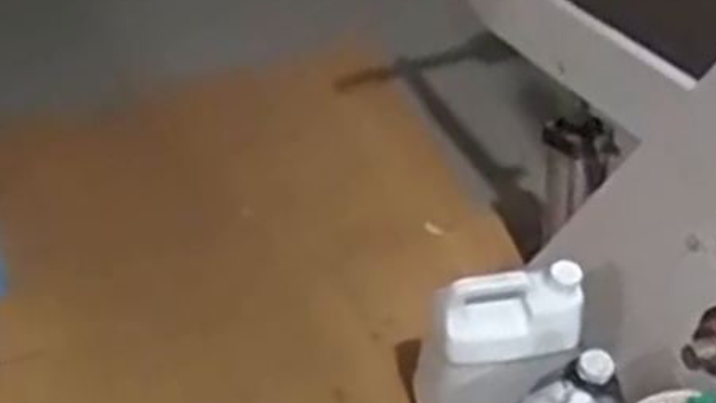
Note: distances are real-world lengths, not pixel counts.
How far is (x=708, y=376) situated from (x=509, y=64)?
92.9 centimetres

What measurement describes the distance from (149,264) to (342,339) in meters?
0.323

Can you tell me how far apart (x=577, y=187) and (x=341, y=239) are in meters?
0.397

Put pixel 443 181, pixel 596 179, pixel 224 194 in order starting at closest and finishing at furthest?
1. pixel 596 179
2. pixel 224 194
3. pixel 443 181

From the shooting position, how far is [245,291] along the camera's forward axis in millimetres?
1600

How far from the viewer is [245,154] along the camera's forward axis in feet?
5.554

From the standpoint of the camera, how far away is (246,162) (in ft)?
5.523

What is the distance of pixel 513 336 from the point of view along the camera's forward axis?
136.0 cm

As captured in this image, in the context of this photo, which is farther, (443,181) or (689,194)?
(443,181)

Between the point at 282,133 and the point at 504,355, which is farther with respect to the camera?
the point at 282,133

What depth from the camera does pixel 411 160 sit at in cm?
188.2

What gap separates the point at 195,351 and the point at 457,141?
668mm

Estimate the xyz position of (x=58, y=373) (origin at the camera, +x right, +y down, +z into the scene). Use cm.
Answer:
(-45.7, 26.1, 152.7)

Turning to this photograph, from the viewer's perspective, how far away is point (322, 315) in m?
1.627

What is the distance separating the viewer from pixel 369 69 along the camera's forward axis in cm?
209.7

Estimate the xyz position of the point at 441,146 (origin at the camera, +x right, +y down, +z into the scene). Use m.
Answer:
(0.146, -0.095, 1.901)

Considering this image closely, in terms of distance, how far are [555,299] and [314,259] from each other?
45.7 centimetres

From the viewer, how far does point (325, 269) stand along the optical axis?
168.0 centimetres

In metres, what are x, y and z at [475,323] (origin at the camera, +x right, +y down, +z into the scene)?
(0.149, 0.158, 1.348)

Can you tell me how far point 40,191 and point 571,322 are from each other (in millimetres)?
864

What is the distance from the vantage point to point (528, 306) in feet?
4.457

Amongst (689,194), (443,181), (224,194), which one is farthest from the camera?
(443,181)

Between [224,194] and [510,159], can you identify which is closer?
[224,194]
